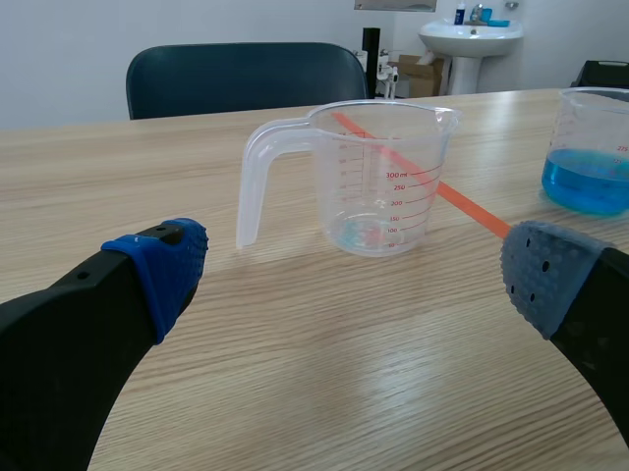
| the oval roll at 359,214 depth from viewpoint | oval roll not found |
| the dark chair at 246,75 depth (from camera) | 0.70 m |
